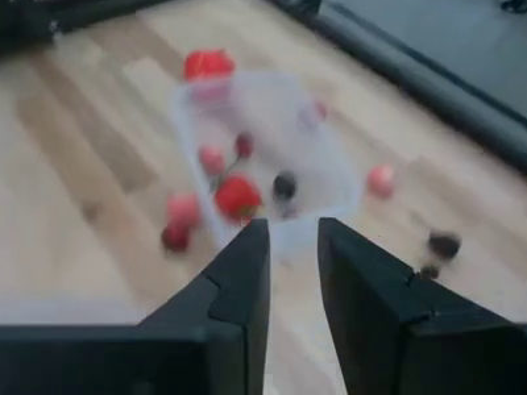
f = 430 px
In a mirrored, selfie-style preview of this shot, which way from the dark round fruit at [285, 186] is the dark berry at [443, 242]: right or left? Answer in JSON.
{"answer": "left"}

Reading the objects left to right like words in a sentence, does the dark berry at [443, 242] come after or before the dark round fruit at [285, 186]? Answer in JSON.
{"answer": "after"}

